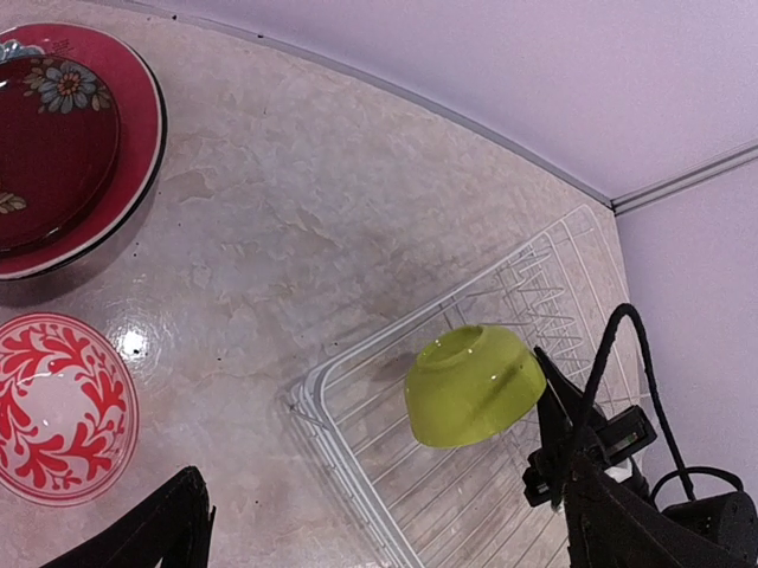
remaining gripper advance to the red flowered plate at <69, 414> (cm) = 9.5
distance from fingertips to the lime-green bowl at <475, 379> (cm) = 17.6
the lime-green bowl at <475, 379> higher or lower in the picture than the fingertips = higher
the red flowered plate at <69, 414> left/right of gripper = left
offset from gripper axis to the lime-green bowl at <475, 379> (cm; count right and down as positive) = (6.1, 8.1)
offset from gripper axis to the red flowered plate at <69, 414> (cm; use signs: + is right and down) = (-20.8, 8.6)
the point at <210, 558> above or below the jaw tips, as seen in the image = below
